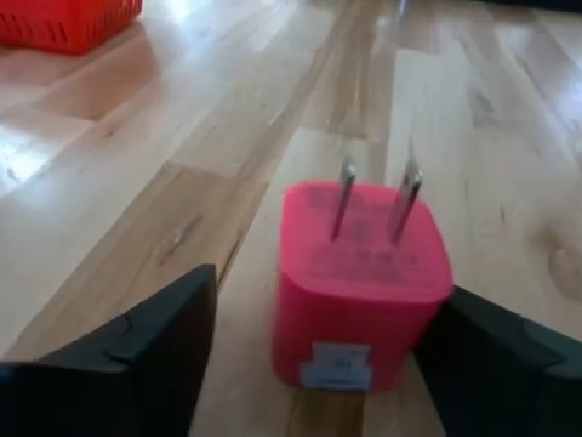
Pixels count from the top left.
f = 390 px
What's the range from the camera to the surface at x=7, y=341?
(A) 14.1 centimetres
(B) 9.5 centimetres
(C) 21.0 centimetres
(B) 9.5 centimetres
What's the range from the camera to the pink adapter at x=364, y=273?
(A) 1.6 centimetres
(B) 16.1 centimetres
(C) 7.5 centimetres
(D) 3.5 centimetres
(C) 7.5 centimetres
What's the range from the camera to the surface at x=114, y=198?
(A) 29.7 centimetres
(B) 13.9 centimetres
(B) 13.9 centimetres
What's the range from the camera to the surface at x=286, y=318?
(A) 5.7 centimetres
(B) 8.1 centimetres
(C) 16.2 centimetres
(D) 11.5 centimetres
(B) 8.1 centimetres
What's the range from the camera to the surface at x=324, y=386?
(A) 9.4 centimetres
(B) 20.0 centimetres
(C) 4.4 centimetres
(A) 9.4 centimetres
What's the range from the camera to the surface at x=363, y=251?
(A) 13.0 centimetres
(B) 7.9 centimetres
(B) 7.9 centimetres
